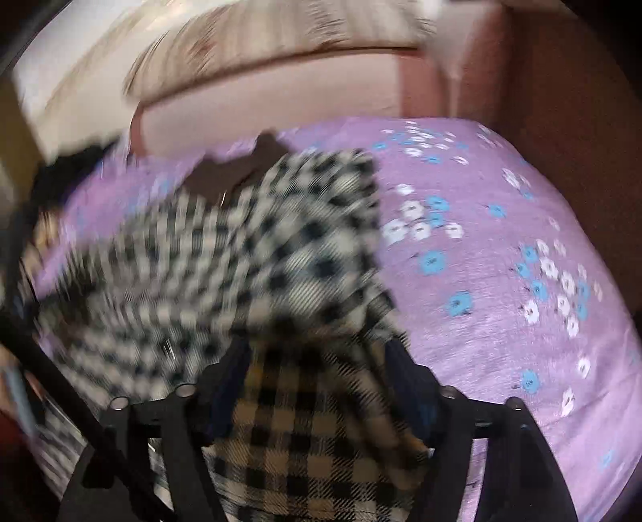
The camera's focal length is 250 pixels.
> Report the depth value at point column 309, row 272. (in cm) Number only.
16.4
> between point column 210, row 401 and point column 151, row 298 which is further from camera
point column 151, row 298
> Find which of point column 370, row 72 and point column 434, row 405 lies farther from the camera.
point column 370, row 72
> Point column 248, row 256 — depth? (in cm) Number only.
21.5
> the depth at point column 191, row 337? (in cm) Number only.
18.1
